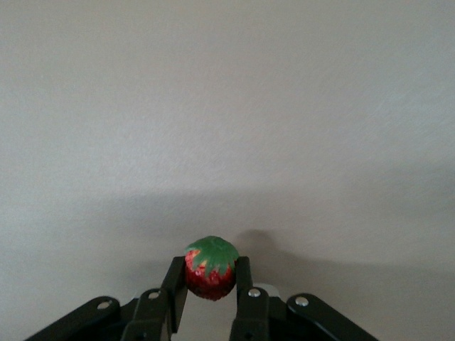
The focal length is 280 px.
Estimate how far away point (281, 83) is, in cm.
17.7
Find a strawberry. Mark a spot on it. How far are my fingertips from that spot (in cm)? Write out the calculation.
Where the fingertips would meet: pixel (211, 271), depth ≈ 16.4 cm
Strawberry: pixel (210, 268), depth ≈ 13.7 cm
Forward = object depth - fingertip depth = 13.7 - 16.4 = -2.7 cm
Right of the fingertips ≈ 0.2 cm
Down from the fingertips ≈ -1.1 cm
Straight-line distance = sqrt(forward^2 + right^2 + down^2) = sqrt((-2.7)^2 + 0.2^2 + (-1.1)^2) = 2.9 cm
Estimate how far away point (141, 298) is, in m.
0.115
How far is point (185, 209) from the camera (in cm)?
19.8
